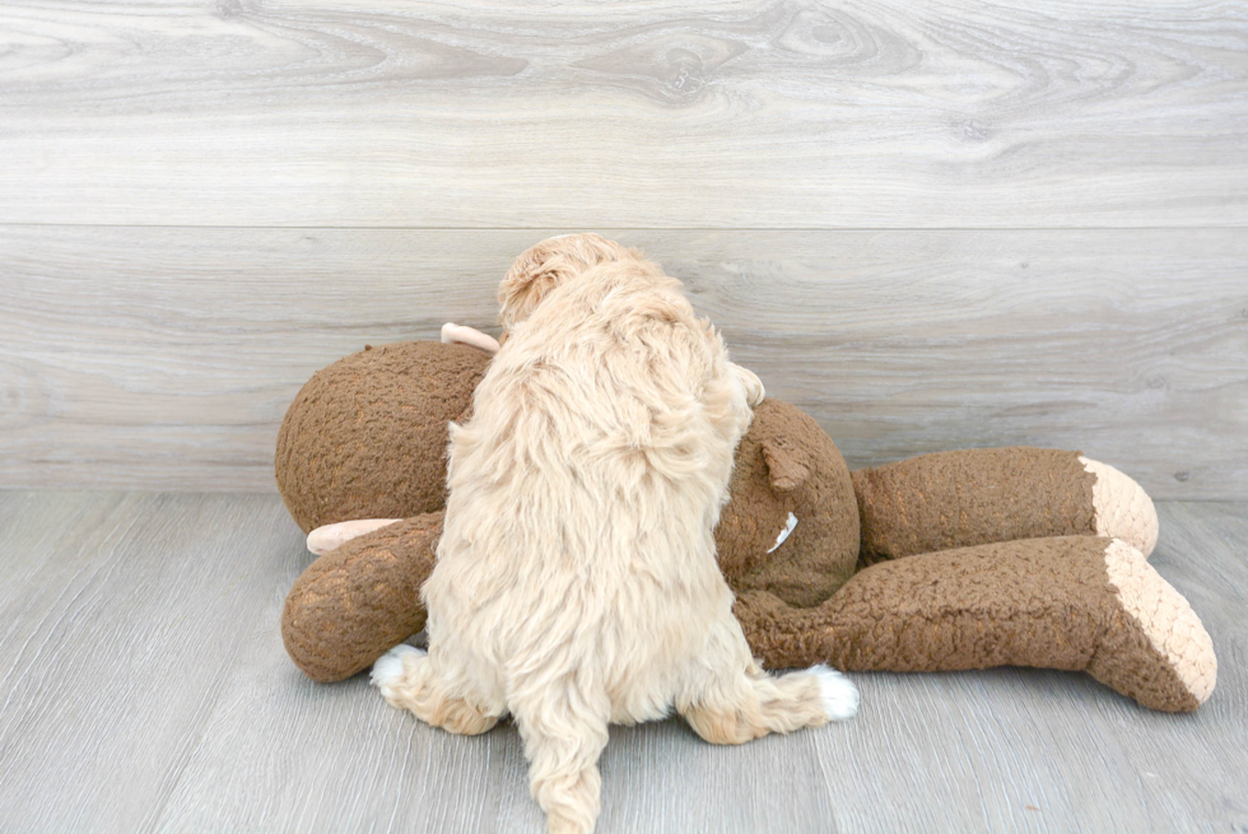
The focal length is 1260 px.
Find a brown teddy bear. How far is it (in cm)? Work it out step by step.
Position in the image: (773, 539)
Endpoints: (276, 475), (1181, 596)
Apparent size = sqrt((1181 - 276)**2 + (596 - 475)**2) = 913 px
True size ~ 55.0 cm
Distance = focal length * true size / apparent size = 1260 * 55.0 / 913 = 75.9 cm
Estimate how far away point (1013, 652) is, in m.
0.735
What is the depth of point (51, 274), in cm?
91.0
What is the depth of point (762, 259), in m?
0.883
